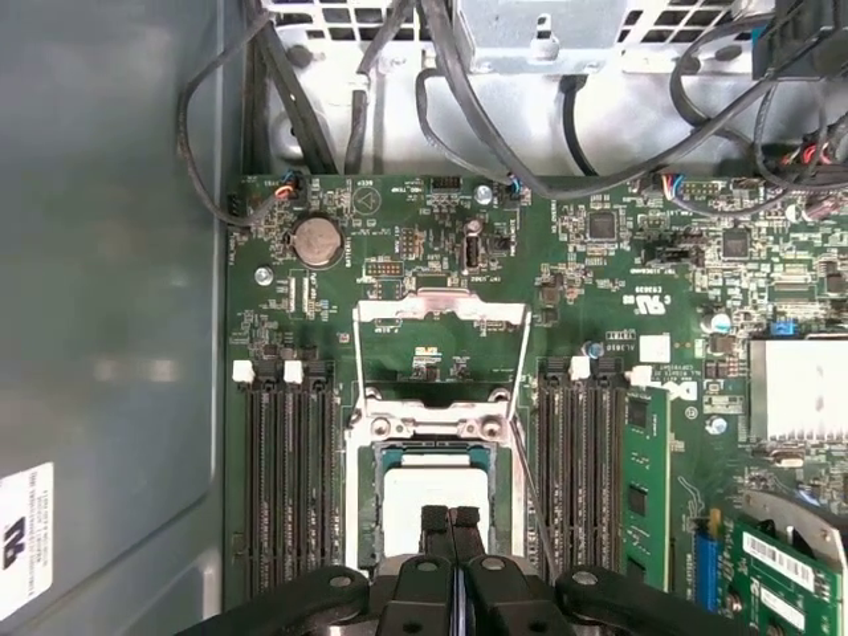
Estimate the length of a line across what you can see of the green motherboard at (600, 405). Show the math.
Real size ≈ 25.6 cm
Edge pixels: (227, 399), (838, 409)
Size in pixels = sqrt((838 - 227)^2 + (409 - 399)^2) = 611 px
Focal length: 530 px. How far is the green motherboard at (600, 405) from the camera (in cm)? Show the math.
Distance = focal length * real size / size in pixels = 530 * 25.6 / 611 = 22.2 cm
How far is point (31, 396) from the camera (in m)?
0.117
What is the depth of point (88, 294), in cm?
13.7
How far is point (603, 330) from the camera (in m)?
0.226
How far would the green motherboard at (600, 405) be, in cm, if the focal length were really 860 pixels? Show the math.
Distance = focal length * real size / size in pixels = 860 * 25.6 / 611 = 36.0 cm
